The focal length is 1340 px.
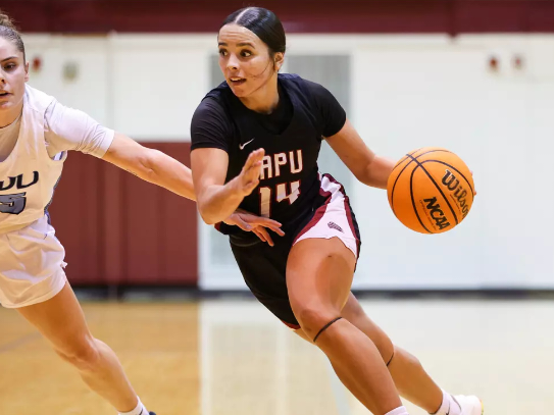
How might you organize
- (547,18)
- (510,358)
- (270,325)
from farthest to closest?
(547,18)
(270,325)
(510,358)

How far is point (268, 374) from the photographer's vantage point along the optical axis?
9981 mm

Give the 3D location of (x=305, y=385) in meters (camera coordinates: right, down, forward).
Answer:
(0.20, 1.24, 9.30)

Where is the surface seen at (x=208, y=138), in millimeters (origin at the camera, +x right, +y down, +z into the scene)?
(-270, -274, 5305)

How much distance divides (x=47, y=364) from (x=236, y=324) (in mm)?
4030

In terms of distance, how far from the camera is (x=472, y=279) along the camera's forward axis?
757 inches

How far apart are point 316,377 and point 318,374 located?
20 cm

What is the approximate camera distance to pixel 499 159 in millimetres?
19131

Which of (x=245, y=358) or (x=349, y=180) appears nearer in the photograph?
(x=245, y=358)

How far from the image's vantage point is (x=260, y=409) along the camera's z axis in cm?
807

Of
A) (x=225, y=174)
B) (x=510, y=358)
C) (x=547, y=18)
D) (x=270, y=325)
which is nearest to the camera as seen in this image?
(x=225, y=174)

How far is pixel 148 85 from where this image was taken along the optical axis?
760 inches

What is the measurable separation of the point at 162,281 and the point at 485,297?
4.66 metres

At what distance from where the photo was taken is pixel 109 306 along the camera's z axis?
18.0m

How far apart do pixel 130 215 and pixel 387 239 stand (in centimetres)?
374

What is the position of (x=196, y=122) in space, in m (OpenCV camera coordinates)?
(-0.32, -0.34, 5.40)

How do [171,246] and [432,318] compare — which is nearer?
[432,318]

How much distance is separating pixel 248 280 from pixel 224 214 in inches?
49.6

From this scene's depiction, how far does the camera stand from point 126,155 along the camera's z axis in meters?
6.26

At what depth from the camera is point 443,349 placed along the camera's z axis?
38.8 ft

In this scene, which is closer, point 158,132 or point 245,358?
point 245,358

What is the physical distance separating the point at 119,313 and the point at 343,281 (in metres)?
11.4

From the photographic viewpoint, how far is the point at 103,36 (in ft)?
63.2
